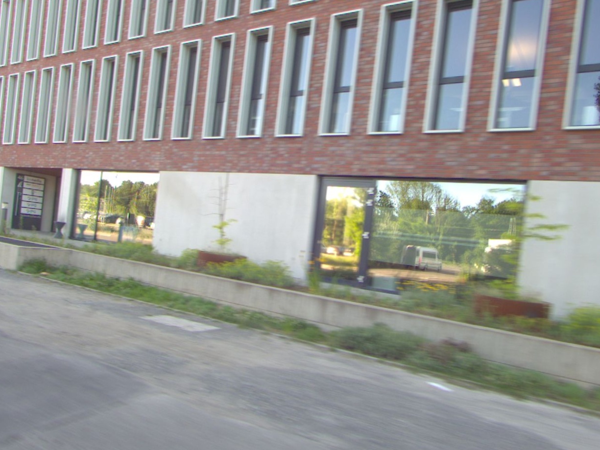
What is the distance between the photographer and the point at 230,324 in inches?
321

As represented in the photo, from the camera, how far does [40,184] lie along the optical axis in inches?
880

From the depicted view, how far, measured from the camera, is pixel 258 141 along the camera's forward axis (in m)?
13.4

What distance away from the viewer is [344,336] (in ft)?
24.1

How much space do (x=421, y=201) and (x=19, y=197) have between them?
17.4m

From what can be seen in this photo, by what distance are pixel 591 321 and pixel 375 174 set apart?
18.2 feet

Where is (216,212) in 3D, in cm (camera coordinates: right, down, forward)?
(-244, -33, 1406)

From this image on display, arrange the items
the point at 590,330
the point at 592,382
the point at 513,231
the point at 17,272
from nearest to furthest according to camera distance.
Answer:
the point at 592,382
the point at 590,330
the point at 513,231
the point at 17,272

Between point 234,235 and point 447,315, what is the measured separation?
285 inches

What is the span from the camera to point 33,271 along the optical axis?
1147 cm

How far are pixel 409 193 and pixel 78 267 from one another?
1080 centimetres

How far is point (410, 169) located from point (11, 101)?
1871 centimetres

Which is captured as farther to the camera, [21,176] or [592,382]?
[21,176]

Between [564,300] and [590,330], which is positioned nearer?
[590,330]

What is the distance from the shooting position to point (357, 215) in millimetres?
51125

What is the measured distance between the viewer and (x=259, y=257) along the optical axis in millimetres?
13028

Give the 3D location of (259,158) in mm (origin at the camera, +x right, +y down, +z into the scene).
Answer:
(-1098, -1738, 13326)

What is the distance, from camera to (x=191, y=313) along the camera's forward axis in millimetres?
8789

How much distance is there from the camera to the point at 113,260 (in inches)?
473

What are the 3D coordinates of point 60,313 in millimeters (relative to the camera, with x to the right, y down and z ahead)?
(-3827, 1366, 7588)

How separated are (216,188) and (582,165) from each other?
30.0 ft

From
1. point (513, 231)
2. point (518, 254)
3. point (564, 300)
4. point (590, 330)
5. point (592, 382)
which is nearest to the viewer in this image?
point (592, 382)

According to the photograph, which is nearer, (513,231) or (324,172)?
(513,231)
